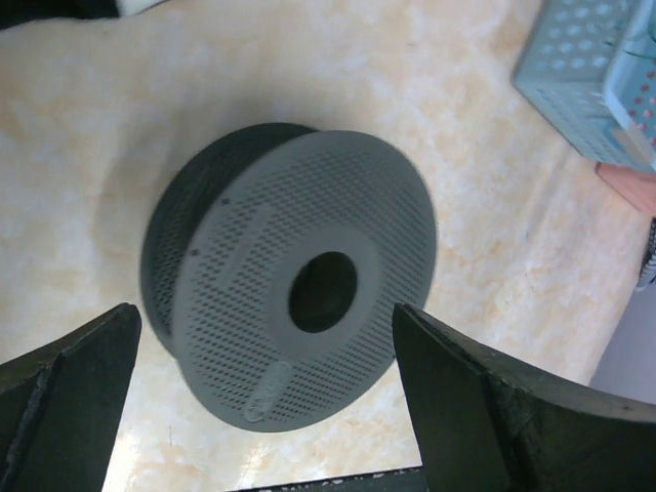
| remaining stroke from the jaw tips to the perforated spool at (328, 197) | 4 inches |
| fingertips to the blue basket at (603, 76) along approach axis | 9 inches |
